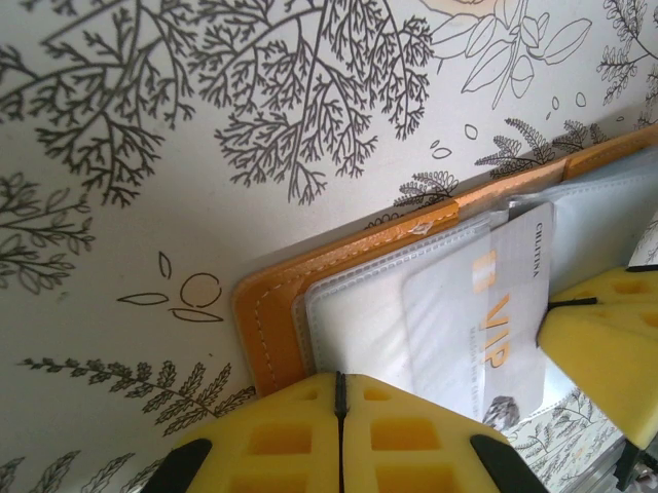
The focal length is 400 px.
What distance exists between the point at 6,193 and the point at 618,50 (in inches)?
6.08

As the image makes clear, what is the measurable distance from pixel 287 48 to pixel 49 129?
0.04 meters

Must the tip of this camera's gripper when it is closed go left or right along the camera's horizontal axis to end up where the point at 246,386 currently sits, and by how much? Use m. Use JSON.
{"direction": "left", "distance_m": 0.021}

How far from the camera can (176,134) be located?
62 mm

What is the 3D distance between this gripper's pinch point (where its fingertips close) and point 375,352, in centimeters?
1.3

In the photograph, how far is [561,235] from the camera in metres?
0.12

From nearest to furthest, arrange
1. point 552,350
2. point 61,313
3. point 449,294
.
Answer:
point 61,313, point 449,294, point 552,350

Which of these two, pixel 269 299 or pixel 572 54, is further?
pixel 572 54

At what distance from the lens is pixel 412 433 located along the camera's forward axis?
0.07 meters

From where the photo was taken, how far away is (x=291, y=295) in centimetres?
8.2

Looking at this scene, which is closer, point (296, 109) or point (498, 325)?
point (296, 109)

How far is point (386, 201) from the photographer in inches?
3.55

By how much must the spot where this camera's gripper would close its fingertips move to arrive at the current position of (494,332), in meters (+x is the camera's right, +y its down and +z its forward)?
(0.047, -0.009, 0.026)

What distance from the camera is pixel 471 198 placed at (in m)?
0.10

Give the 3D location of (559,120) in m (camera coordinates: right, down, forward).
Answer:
(0.066, -0.037, 0.116)

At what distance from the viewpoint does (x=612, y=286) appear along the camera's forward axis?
0.446ft

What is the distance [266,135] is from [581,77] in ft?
0.32

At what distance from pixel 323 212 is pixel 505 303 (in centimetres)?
6.8

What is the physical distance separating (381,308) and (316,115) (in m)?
0.04

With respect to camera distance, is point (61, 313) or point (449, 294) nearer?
point (61, 313)

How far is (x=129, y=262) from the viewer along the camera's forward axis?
65 mm

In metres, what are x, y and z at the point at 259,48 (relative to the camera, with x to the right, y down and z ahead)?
(-0.012, -0.032, 0.064)

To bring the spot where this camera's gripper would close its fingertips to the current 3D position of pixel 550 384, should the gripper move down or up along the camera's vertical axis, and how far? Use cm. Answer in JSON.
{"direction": "down", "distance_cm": 2.0}

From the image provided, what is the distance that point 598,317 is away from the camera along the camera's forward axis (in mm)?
119

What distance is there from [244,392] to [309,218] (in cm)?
4.1

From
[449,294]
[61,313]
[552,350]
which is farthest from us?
[552,350]

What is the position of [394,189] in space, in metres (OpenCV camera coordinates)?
(0.014, -0.013, 0.090)
